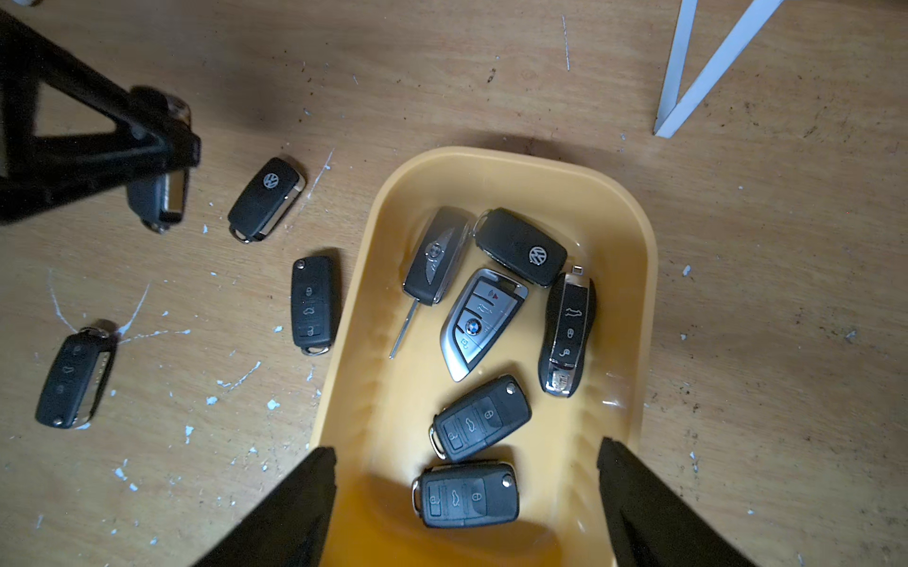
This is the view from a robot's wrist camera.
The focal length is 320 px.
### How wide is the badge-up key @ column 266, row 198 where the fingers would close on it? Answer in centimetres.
3.6

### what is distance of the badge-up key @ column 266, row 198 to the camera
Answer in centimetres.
25.4

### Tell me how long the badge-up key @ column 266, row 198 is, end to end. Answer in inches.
2.7

